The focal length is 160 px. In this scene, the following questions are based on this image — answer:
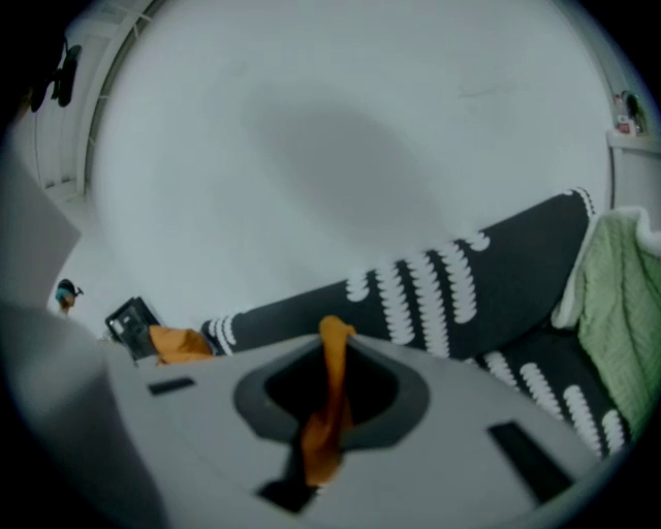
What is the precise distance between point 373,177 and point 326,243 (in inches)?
6.85

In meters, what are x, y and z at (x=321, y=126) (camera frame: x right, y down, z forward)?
(-0.021, -0.270, 0.256)

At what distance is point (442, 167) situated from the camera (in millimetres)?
249

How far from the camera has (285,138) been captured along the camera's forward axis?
10.84 inches

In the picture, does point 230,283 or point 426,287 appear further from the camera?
point 230,283

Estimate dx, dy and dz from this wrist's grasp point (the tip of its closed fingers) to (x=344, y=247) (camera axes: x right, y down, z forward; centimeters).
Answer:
(3.5, -8.2, 24.6)

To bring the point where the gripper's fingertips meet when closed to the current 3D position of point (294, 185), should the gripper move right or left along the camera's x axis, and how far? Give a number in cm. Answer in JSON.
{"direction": "left", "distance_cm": 7.5}

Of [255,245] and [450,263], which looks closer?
[450,263]

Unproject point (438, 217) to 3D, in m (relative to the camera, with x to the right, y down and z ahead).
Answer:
(0.227, -0.091, 0.288)

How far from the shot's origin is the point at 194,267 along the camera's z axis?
1.588 ft

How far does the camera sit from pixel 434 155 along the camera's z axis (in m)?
0.24

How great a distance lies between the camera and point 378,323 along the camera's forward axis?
309mm

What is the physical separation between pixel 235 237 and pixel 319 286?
0.896 ft

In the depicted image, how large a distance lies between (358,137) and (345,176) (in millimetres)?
82

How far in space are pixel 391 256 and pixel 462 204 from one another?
0.20 m

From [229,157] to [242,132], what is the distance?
0.227ft

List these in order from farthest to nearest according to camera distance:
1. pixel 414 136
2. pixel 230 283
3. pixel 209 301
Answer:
pixel 209 301 → pixel 230 283 → pixel 414 136

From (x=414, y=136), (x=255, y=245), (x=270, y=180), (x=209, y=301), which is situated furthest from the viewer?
(x=209, y=301)

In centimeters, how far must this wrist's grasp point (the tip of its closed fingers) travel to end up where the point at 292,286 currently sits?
33.1

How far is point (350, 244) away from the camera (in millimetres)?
347

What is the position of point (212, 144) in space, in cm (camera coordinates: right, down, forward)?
(-32.1, -31.1, 29.4)

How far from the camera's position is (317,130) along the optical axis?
0.26 meters

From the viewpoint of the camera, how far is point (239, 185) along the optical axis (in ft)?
1.09

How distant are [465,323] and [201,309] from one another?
0.96m

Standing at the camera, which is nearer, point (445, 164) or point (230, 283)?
point (445, 164)

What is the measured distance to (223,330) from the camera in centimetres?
47.2

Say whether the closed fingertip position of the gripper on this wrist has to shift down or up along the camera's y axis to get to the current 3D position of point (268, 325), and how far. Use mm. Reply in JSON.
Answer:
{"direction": "down", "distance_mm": 139}
